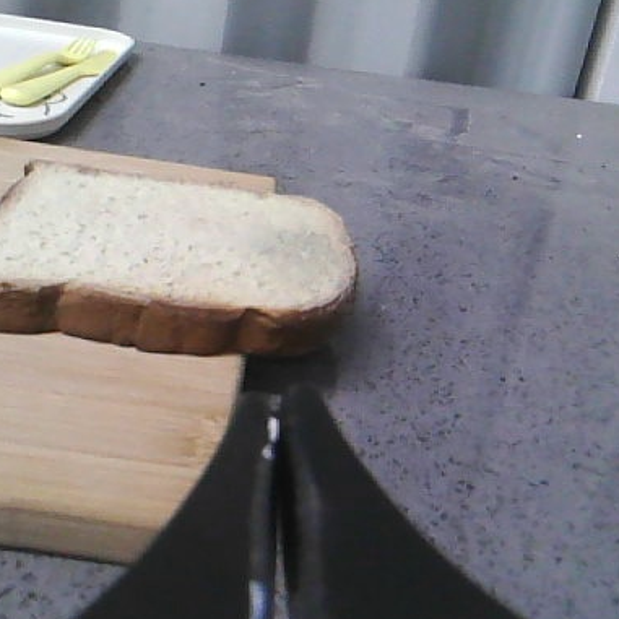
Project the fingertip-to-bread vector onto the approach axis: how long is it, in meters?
0.160 m
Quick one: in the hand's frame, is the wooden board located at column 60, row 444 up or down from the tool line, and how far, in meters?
0.057 m down
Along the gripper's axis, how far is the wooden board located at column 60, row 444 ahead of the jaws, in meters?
0.082 m
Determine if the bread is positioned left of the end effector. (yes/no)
yes
